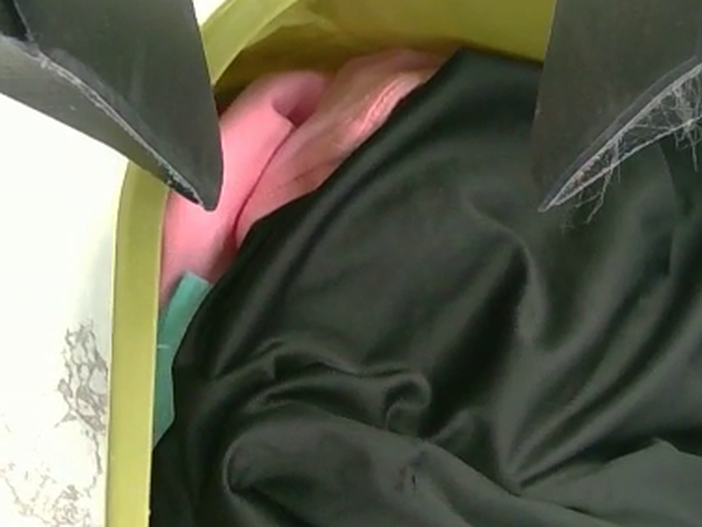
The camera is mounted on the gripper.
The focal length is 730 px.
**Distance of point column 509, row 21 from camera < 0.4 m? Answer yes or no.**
Yes

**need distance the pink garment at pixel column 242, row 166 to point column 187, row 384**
Approximately 0.079 m

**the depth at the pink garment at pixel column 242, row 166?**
Approximately 0.251 m

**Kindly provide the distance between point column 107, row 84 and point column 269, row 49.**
Approximately 0.156 m

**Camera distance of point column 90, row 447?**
Approximately 0.318 m

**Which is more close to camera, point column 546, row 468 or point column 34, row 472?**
Point column 546, row 468

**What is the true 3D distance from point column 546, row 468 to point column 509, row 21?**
Approximately 0.139 m

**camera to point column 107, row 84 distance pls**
Approximately 0.089 m

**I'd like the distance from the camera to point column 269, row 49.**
Approximately 0.237 m

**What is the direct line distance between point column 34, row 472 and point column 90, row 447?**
Approximately 0.024 m

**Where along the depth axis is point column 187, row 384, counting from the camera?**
Approximately 0.214 m

